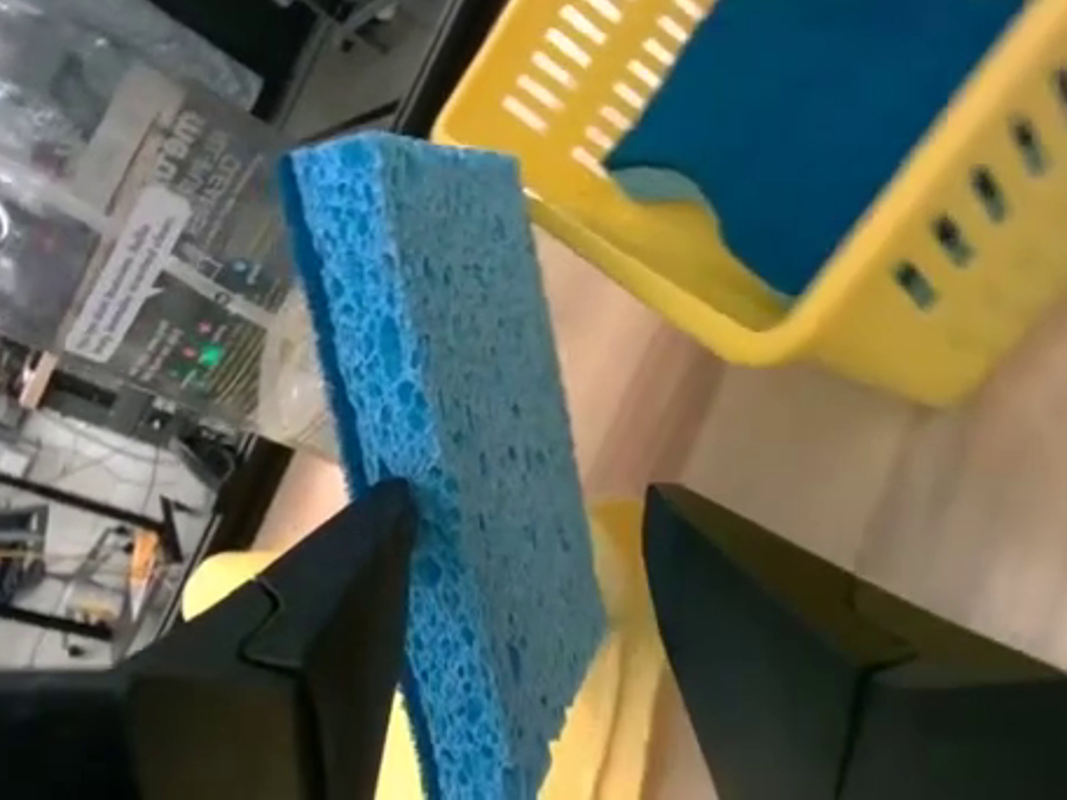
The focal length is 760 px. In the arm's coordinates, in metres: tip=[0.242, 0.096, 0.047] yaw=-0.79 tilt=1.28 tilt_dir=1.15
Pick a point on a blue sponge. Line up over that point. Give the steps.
Blue sponge: pixel (441, 459)
Where the gripper would land: (788, 642)
Offset right in the image ≈ -0.006 m
Offset up in the image ≈ 0.007 m
Image right, in the arm's axes = (cos(yaw), sin(yaw)) = (cos(-0.79), sin(-0.79)) = (0.704, -0.710)
Image up, in the arm's axes = (-sin(yaw), cos(yaw)) = (0.710, 0.704)
Move = offset right * image right + offset up * image up = -0.006 * (0.704, -0.710) + 0.007 * (0.710, 0.704) = (0.001, 0.009) m
Goal = tip + move = (0.242, 0.096) + (0.001, 0.009) = (0.243, 0.105) m
Length of the move = sqrt(0.001^2 + 0.009^2) = 0.009 m
Lined up before moving (within 0.02 m)? 0.009 < 0.02, so yes
